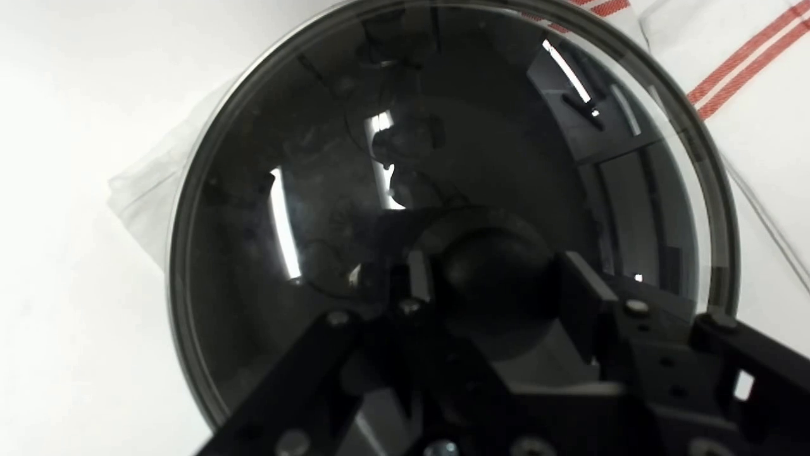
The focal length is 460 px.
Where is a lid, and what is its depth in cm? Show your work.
Location: (434, 119)
Opposite edges: (173, 226), (719, 161)
Size in the image = sqrt((719 - 173)**2 + (226 - 161)**2) = 550 px
Actual size ~ 22.8 cm
Distance from the camera = focal length * actual size / size in the image = 460 * 22.8 / 550 = 19.1 cm
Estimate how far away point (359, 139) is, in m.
0.195
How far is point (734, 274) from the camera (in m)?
0.203
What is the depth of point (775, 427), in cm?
10.4
